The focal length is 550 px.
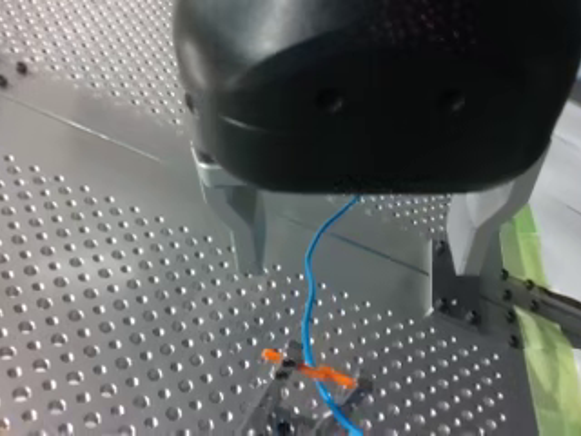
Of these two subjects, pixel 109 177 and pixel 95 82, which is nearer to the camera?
pixel 109 177

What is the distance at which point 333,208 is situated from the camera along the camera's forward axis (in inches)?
20.90

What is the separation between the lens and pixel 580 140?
949 millimetres

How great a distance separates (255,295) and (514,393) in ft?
0.732

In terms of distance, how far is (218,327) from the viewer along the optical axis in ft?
1.250

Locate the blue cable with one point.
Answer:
(311, 298)

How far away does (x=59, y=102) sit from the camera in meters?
0.502

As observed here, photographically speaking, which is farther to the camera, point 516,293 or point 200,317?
point 516,293

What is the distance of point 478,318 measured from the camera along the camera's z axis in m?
0.475

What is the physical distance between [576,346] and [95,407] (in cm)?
43.5

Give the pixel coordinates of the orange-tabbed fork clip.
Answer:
(307,373)

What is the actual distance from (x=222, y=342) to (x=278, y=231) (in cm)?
13.2

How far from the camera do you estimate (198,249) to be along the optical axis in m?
0.429

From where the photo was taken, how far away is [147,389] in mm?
331

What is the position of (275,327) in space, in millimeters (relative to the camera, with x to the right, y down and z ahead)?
(-11, 80, 398)

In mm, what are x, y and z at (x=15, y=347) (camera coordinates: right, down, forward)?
(-157, 75, 324)

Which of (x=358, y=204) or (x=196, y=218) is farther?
(x=358, y=204)

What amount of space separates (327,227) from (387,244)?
0.062 metres

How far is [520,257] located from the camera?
22.93 inches
